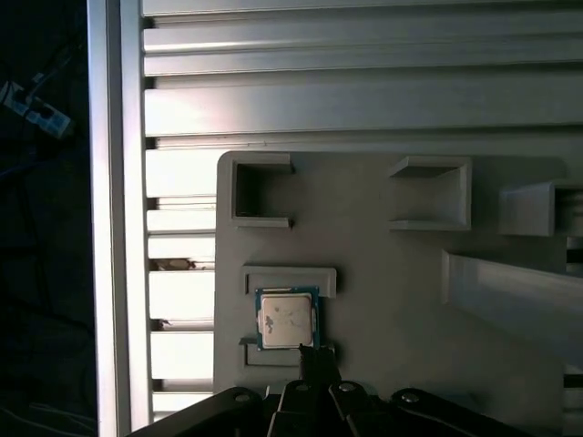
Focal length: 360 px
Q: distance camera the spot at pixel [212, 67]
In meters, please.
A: about 0.232 meters
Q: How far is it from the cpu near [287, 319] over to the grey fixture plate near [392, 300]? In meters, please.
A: about 0.066 meters
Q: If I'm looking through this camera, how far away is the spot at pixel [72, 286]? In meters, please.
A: about 1.072 meters
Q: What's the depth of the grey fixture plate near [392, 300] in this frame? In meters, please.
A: about 0.222 meters
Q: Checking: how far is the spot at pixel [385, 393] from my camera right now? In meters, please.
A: about 0.223 meters
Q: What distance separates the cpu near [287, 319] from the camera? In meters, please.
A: about 0.211 meters
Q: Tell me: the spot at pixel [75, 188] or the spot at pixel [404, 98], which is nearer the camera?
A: the spot at pixel [404, 98]
